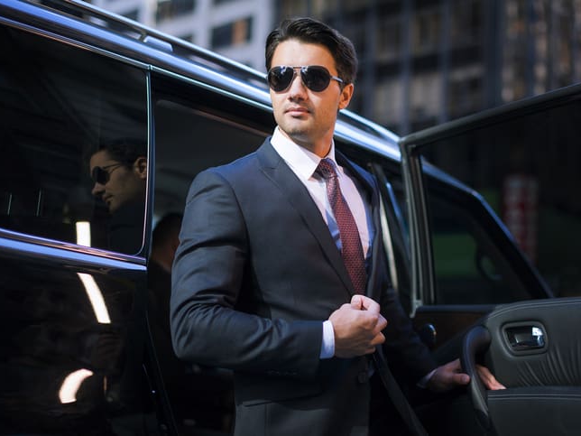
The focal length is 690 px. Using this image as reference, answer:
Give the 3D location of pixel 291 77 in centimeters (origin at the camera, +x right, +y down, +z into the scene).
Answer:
(0, -37, 184)

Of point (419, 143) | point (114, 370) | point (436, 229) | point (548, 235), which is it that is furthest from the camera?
point (548, 235)

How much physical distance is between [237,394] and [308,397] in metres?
0.18

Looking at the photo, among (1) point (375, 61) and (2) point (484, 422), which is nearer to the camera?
(2) point (484, 422)

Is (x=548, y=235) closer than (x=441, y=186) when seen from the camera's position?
No

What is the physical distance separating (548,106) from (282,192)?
3.78ft

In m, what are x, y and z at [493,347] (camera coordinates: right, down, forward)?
(0.71, 0.45, 2.41)

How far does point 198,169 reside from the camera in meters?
4.15

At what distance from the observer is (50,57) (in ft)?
5.94

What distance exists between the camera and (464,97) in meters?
23.8

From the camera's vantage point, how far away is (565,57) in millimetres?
26197

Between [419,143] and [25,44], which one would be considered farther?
[419,143]

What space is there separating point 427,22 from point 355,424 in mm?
25264

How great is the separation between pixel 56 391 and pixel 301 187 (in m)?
0.76

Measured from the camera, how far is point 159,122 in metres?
3.48

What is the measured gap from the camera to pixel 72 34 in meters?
1.82

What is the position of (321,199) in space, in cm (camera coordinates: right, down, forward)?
(8, -5, 184)

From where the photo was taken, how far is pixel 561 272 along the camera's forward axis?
22.7 m

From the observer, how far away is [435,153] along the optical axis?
24.6 metres

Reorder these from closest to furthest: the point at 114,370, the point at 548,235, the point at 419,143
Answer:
the point at 114,370, the point at 419,143, the point at 548,235

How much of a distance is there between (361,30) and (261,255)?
87.5 ft

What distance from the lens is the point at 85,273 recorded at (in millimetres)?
1679

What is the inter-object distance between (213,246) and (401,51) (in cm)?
2553
